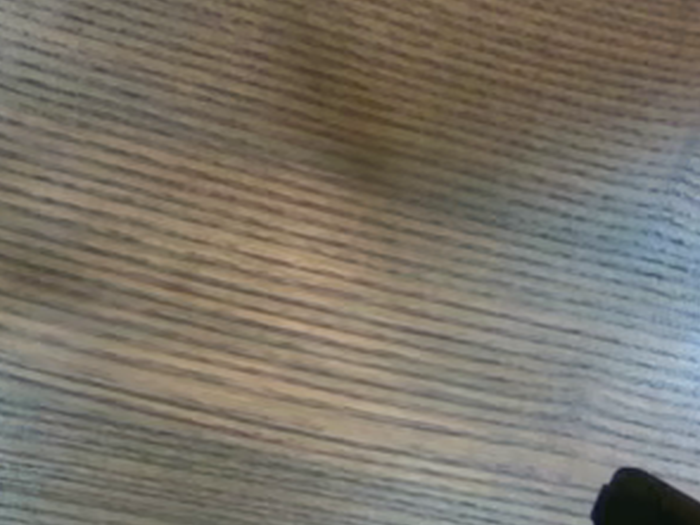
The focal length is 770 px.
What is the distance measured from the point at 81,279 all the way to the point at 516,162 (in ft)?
0.250

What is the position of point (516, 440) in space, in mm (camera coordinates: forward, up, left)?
(154, -33, -30)

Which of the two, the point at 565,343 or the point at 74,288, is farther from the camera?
the point at 565,343

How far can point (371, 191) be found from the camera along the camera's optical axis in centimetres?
13.3

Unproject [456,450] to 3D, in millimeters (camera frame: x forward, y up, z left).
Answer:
(151, -35, -19)

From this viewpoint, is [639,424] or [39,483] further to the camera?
[639,424]

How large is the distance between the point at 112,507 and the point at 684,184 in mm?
117

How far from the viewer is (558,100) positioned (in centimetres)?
13.7

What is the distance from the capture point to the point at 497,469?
0.507 ft

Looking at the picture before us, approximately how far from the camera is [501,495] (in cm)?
15.6

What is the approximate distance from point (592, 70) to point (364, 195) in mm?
42

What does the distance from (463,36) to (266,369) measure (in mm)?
65

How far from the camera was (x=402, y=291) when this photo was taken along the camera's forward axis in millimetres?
140

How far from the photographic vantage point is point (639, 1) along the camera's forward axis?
135 millimetres

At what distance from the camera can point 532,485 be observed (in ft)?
0.516

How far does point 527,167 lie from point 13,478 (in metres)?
0.107

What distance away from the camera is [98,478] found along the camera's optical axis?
0.448 feet

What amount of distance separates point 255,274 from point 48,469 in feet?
0.172

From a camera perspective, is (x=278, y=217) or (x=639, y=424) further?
(x=639, y=424)

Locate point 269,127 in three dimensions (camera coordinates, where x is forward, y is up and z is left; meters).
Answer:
(0.126, 0.022, 0.013)

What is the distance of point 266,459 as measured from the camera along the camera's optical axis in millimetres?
143
